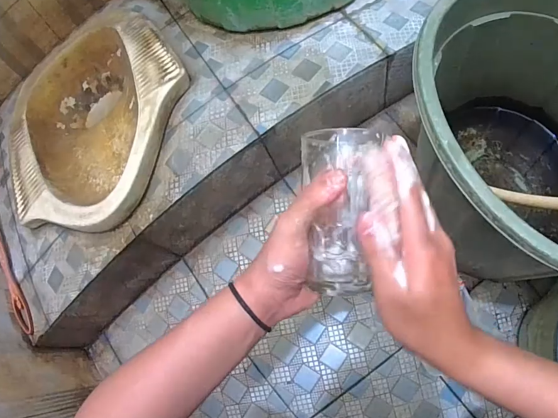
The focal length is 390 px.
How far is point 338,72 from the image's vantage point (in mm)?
604

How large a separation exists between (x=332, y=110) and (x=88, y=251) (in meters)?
0.48

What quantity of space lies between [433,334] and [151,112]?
538 mm

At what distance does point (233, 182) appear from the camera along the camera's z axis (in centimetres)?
66.5

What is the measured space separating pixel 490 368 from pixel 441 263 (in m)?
0.09

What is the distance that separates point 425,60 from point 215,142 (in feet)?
1.21

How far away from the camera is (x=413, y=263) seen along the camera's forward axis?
0.855 ft

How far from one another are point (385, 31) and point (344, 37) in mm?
71

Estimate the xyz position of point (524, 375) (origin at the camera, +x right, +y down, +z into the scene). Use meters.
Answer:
(0.176, 0.123, 0.223)

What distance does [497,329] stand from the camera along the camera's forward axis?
58.8 centimetres

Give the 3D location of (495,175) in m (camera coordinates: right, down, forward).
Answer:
(0.402, -0.073, 0.647)

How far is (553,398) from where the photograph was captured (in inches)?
8.09

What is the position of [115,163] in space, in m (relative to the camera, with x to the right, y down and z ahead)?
(-0.321, -0.092, 0.699)

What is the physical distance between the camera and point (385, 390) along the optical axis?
1.993 ft

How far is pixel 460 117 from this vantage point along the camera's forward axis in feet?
2.24

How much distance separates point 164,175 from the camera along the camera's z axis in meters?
0.61

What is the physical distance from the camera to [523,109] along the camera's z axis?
62.3 centimetres
